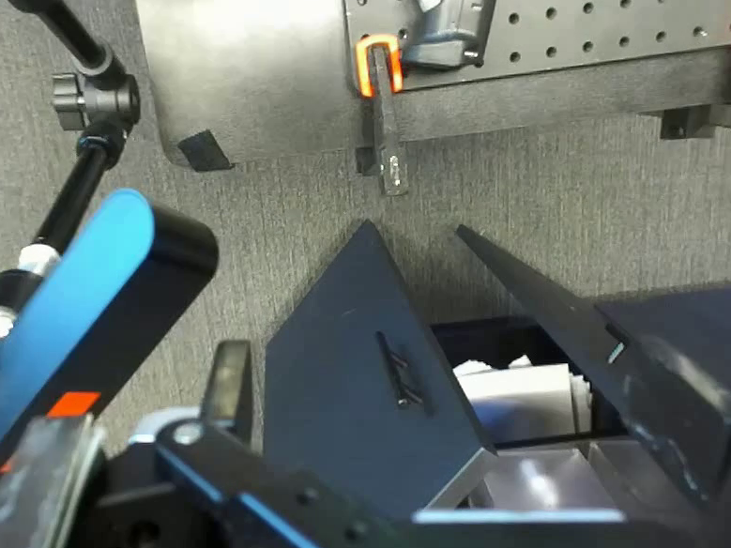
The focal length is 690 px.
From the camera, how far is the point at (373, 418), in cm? Somewhere near 75.7 cm.
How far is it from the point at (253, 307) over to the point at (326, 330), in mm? It comes to 318 mm.
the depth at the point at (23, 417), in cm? I'd estimate 23.2 cm.
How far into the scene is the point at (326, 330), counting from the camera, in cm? Looks like 109.6 cm.
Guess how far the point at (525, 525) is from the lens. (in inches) Maybe 3.9 in.
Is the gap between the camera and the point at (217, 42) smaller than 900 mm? Yes.
